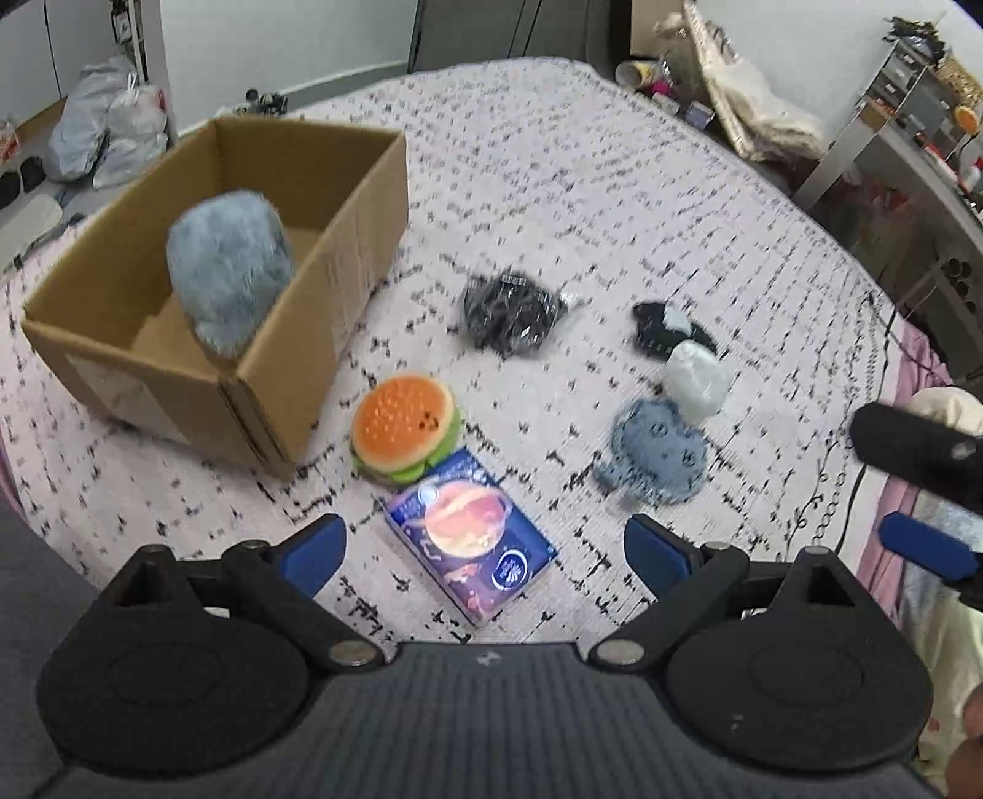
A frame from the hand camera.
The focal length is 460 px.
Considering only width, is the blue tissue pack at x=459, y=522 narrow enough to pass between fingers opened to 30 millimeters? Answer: no
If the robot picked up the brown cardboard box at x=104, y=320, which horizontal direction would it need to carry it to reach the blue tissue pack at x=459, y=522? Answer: right
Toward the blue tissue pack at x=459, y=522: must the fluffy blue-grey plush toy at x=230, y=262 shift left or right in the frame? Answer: right
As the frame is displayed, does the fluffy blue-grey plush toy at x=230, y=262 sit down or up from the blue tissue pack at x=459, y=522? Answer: up
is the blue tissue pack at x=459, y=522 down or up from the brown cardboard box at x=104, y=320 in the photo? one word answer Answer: down
